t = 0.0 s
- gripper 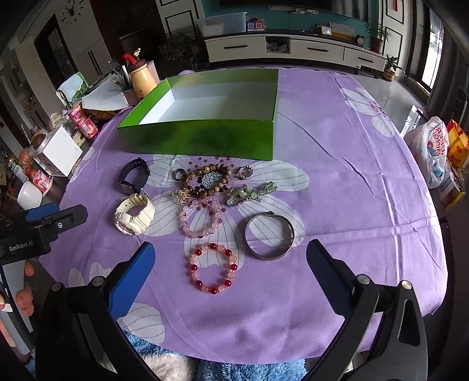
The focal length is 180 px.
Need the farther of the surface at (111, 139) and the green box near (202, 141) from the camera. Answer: The surface at (111, 139).
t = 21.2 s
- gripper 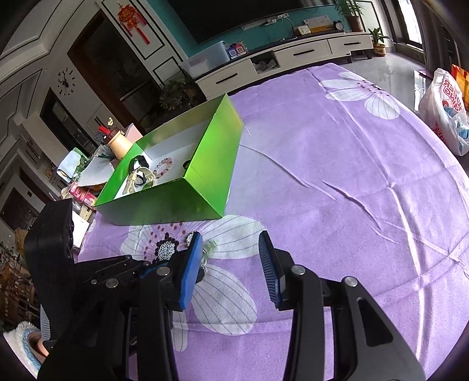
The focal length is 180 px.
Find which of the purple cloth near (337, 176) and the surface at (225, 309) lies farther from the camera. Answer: The purple cloth near (337, 176).
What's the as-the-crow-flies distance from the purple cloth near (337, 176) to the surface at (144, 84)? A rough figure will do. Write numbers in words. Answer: Four thousand fifty-nine millimetres.
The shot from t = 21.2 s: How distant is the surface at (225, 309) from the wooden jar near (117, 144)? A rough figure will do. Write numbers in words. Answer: Five hundred eleven millimetres.
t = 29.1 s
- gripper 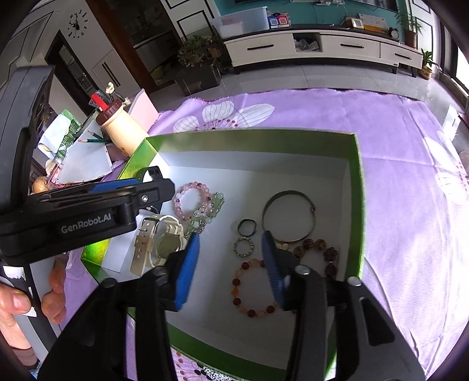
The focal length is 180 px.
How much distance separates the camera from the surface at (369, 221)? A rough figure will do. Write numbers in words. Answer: One hundred fifty-two millimetres.
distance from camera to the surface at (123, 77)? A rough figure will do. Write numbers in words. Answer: One thousand eight hundred thirty-seven millimetres.
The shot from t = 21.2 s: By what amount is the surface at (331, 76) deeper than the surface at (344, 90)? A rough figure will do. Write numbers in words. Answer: Fifty-seven millimetres.
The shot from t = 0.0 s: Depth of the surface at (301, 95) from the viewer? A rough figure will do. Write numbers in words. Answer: Three hundred sixty-five millimetres.
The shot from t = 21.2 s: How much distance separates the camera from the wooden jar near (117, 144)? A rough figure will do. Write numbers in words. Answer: Four hundred forty-one millimetres.
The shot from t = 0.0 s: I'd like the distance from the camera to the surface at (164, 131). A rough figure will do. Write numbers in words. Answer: Two hundred fifty-eight millimetres.
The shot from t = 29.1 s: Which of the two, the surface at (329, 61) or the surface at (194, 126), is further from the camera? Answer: The surface at (329, 61).
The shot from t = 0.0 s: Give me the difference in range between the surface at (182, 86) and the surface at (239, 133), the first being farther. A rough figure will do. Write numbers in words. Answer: One hundred fifty-five millimetres.
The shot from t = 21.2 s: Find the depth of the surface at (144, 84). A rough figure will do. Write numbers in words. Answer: Two thousand nine hundred seventy-two millimetres.
